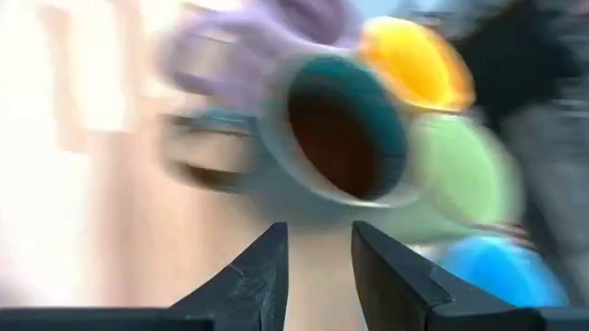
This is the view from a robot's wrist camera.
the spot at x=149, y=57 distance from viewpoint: 0.458 m
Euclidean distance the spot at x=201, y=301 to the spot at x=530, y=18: 1.419 m
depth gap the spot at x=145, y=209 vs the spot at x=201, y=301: 0.317 m
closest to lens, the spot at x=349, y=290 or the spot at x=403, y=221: The spot at x=403, y=221
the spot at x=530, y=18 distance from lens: 1.135 m
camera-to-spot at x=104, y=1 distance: 0.463 m
